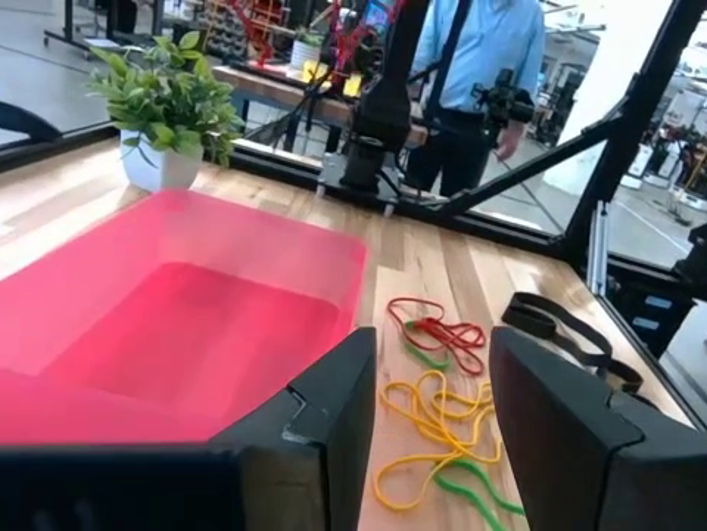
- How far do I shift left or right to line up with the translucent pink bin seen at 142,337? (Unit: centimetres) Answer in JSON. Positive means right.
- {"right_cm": -19.6}
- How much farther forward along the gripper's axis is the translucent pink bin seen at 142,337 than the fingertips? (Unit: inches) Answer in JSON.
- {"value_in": 8.1}
